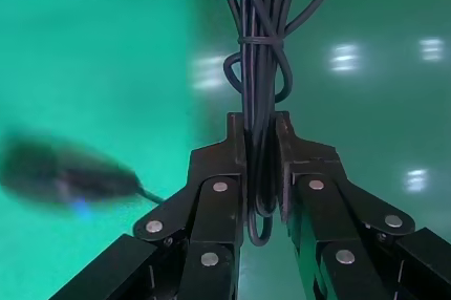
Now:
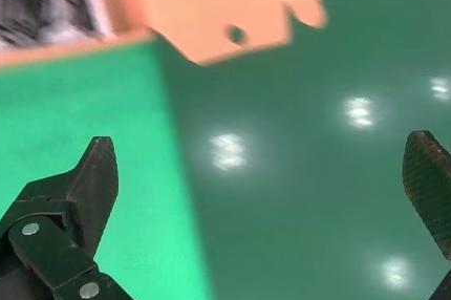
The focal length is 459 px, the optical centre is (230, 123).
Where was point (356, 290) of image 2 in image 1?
hidden
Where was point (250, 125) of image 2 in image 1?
hidden
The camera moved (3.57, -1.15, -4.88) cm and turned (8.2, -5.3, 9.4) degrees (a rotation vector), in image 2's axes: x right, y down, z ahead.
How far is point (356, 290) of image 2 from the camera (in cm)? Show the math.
Same point in image 1: hidden, so can't triangulate
Depth ≈ 66.1 cm
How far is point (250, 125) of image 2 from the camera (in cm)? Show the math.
Same point in image 1: hidden, so can't triangulate
Depth ≈ 57.0 cm
